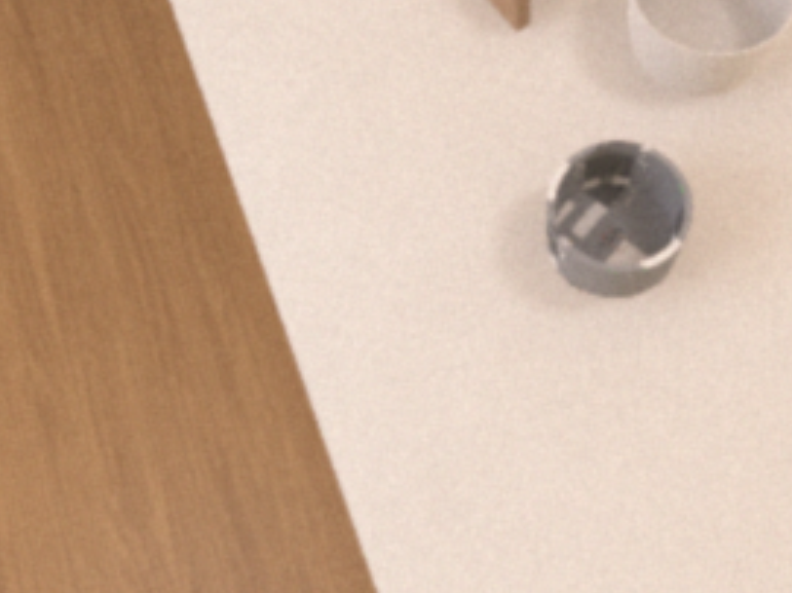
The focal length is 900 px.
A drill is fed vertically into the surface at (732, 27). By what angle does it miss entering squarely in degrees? approx. 0 degrees
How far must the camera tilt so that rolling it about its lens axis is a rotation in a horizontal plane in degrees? approx. 22 degrees
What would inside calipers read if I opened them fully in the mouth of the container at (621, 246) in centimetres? approx. 8.1cm
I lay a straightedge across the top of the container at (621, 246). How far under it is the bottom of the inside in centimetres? approx. 4.7cm
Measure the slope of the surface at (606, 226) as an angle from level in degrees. approx. 0 degrees
